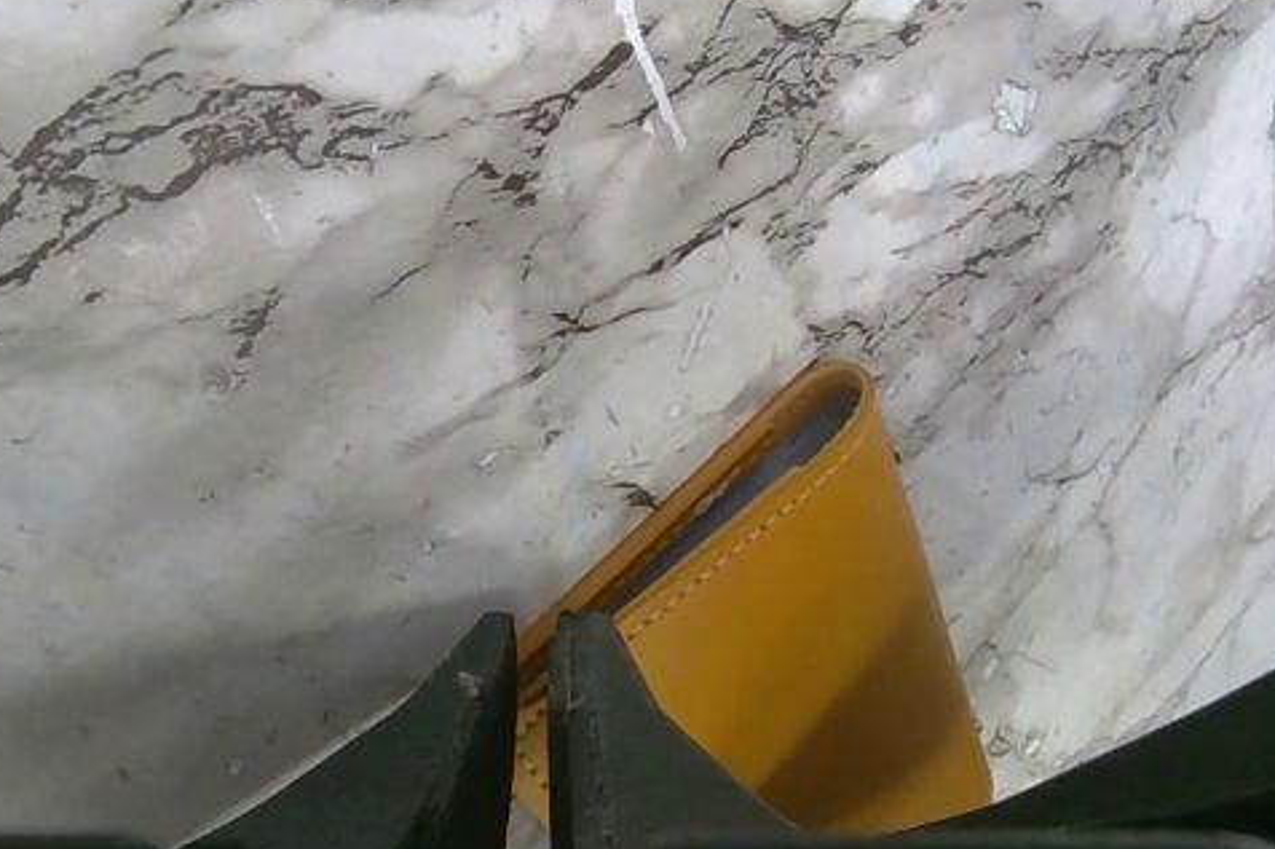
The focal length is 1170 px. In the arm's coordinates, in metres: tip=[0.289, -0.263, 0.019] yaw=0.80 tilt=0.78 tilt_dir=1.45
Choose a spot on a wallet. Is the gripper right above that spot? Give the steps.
Wallet: at (767, 585)
Spot straight below the gripper: (498, 609)
Offset right in the picture ≈ 0.036 m
Offset up in the picture ≈ -0.003 m
Picture right, in the arm's axes = (cos(yaw), sin(yaw)) = (cos(0.80), sin(0.80)) = (0.697, 0.717)
Picture up, in the arm's axes = (-sin(yaw), cos(yaw)) = (-0.717, 0.697)
Move = offset right × picture right + offset up × picture up = 0.036 × (0.697, 0.717) + (-0.003) × (-0.717, 0.697) = (0.027, 0.024) m
Target = tip + move = (0.289, -0.263) + (0.027, 0.024) = (0.316, -0.239) m
Distance to move = √(0.027² + 0.024²) = 0.036 m
Lined up (within 0.02 m)? 0.036 ≥ 0.02, so no
